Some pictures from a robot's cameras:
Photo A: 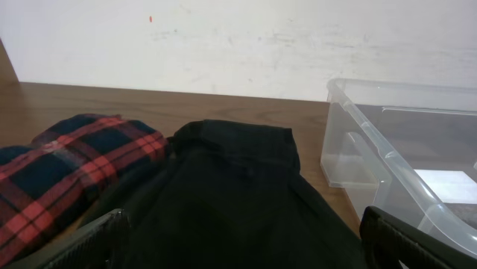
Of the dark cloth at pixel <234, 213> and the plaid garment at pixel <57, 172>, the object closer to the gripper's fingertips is the dark cloth.
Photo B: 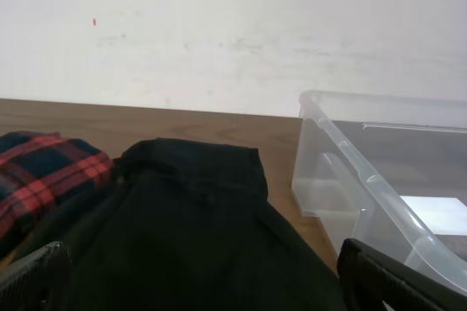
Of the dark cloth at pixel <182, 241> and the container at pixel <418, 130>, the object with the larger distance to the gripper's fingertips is the container.
